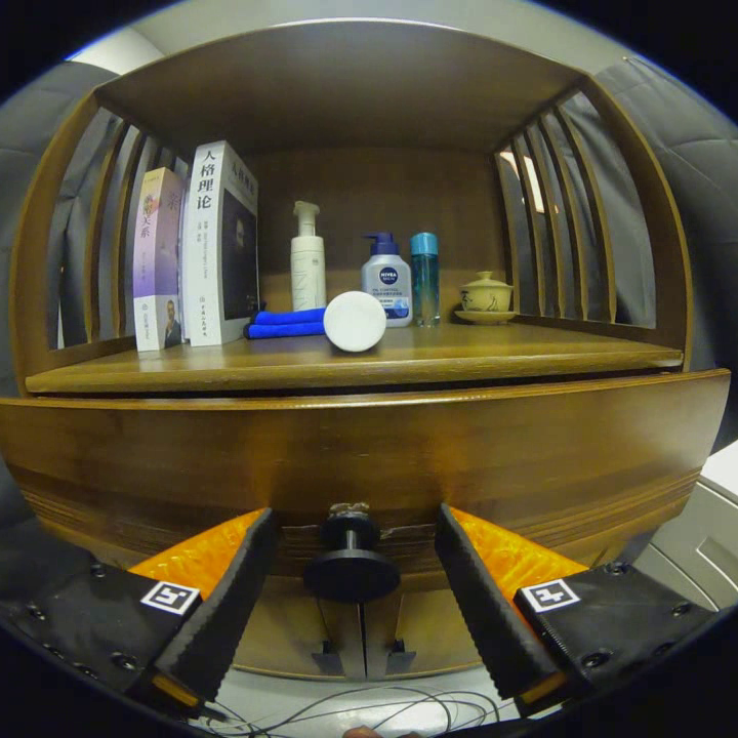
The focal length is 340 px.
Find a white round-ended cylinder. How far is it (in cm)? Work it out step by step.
Position in the image: (355, 322)
Edge pixels: (323, 321), (386, 321)
Size in pixels = 386 − 323 = 63 px
Real size ≈ 3.7 cm
Depth = focal length × real size ÷ size in pixels = 340 × 3.7 ÷ 63 = 20.0 cm
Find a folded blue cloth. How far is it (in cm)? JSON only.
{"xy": [285, 320], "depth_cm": 34.2}
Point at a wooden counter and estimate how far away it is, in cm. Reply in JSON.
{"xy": [518, 361], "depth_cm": 15.4}
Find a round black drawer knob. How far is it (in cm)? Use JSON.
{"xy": [350, 563], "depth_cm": 10.9}
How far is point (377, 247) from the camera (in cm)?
37.6
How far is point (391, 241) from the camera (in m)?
0.375
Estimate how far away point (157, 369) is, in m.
0.167
